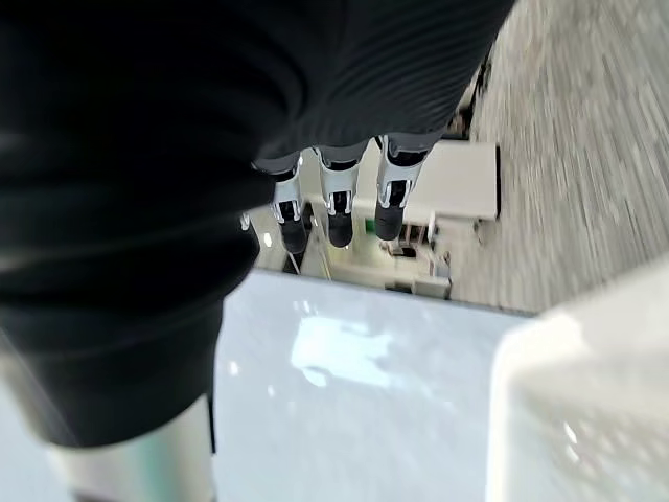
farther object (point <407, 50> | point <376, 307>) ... Point <376, 307>.
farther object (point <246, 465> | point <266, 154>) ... Point <246, 465>.
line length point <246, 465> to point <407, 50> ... 57.0 centimeters.
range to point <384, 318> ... 56.0 centimeters.
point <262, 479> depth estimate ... 49.1 centimeters.
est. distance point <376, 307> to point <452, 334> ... 12.6 centimeters.
